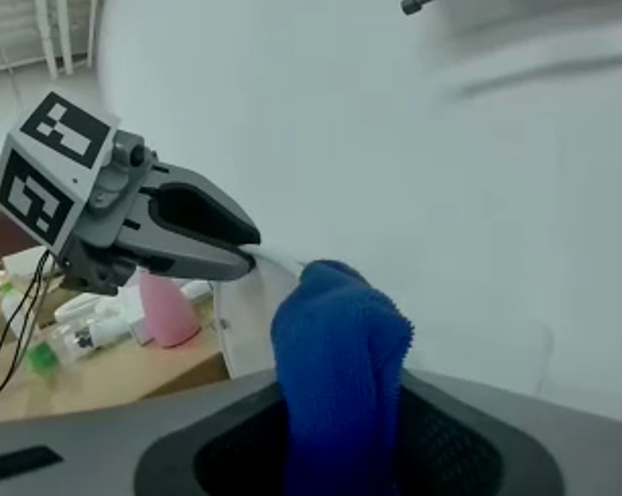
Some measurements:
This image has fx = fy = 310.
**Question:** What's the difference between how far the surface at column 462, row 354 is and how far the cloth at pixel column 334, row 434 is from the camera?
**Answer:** About 37.1 cm further away.

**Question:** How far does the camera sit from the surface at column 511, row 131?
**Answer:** Around 27.7 cm.

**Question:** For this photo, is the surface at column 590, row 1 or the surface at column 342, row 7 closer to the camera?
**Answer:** That would be the surface at column 590, row 1.

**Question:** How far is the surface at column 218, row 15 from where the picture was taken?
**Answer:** The surface at column 218, row 15 sits about 63.6 cm away.

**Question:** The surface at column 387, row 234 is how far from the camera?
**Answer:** Looks like 48.3 cm.

